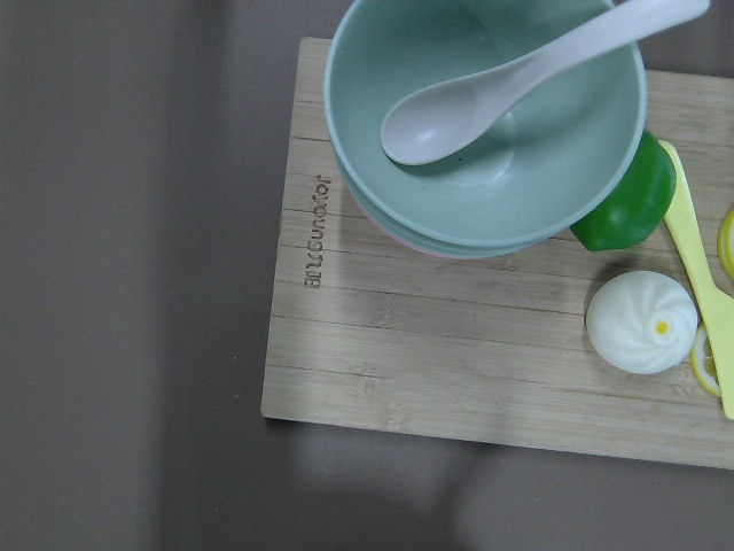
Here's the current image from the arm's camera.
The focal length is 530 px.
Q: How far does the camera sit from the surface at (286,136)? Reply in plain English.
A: 34.2 centimeters or so.
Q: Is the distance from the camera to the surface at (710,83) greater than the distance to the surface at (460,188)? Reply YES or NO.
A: YES
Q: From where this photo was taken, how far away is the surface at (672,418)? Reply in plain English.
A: Somewhere near 32.3 centimeters.
